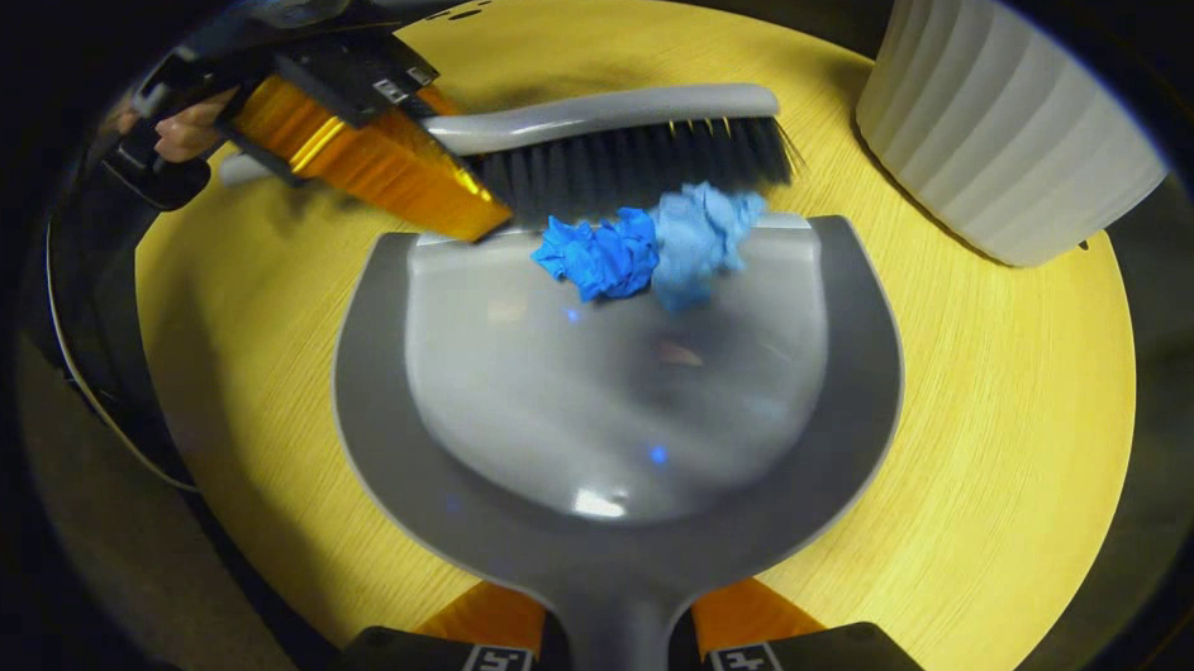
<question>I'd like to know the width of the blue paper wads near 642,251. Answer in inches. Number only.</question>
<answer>2.1</answer>
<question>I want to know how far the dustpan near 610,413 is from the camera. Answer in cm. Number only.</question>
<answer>16.7</answer>
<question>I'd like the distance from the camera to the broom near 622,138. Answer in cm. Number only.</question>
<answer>15.0</answer>
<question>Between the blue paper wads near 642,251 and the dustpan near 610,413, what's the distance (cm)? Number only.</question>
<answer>7.9</answer>
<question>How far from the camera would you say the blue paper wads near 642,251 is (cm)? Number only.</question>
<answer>16.6</answer>
